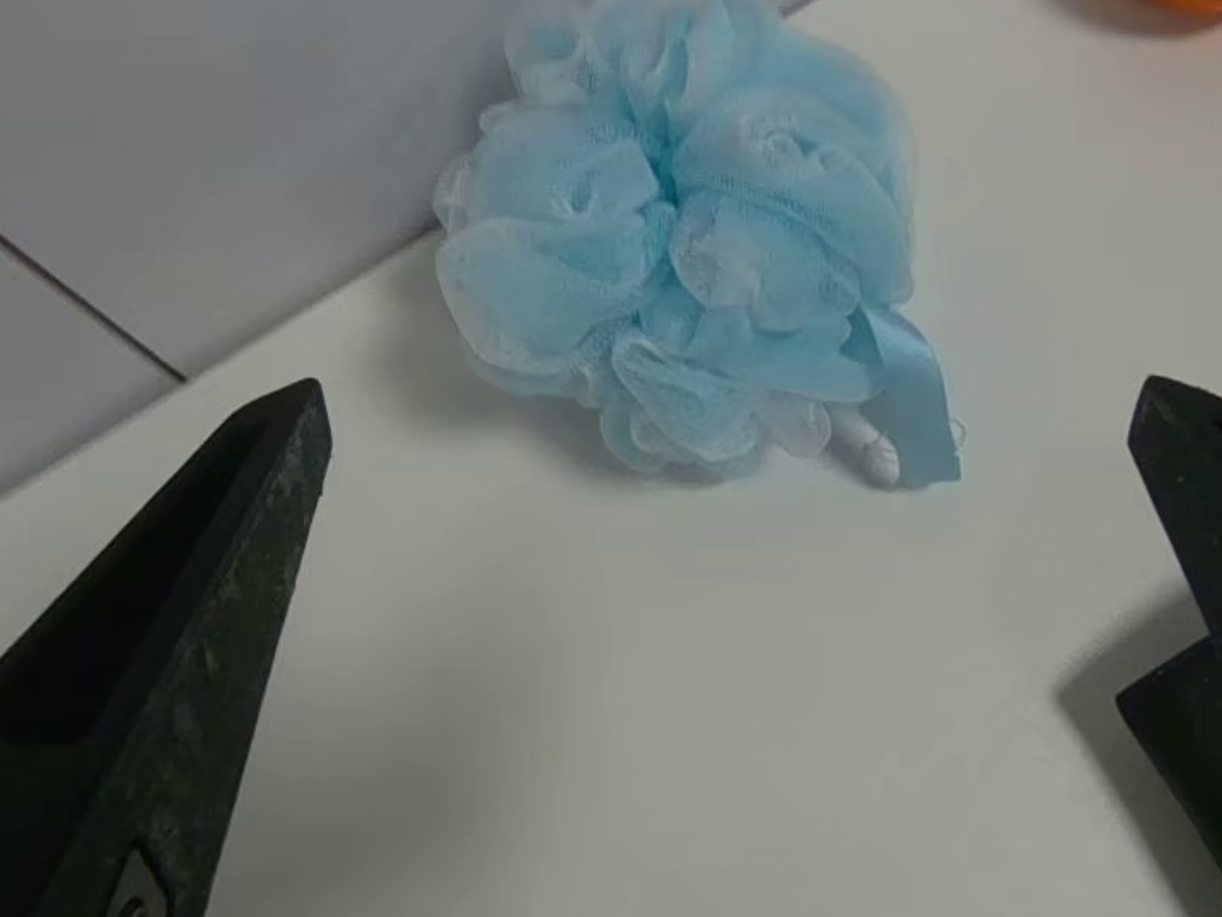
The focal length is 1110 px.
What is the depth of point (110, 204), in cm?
32.5
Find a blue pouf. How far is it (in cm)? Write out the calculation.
Position in the image: (683, 227)
Opposite edges: (446, 303), (910, 213)
Span in pixels = sqrt((910 - 446)^2 + (303 - 213)^2) = 473 px
Physical span: about 12.8 cm
Depth = focal length * physical span / span in pixels = 1110 * 12.8 / 473 = 30.0 cm
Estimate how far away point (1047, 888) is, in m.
0.31
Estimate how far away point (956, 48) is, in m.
0.41
